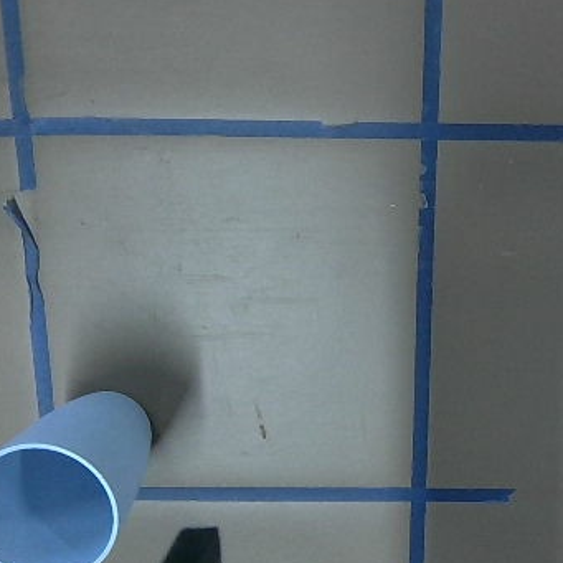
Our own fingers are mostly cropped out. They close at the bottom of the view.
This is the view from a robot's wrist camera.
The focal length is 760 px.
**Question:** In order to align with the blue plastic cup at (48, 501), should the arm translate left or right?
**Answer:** left

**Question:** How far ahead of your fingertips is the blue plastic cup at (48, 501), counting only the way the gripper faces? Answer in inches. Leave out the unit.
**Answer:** 10.9

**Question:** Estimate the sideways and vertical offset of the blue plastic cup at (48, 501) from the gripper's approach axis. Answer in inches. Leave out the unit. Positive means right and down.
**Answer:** [-8.4, 4.2]

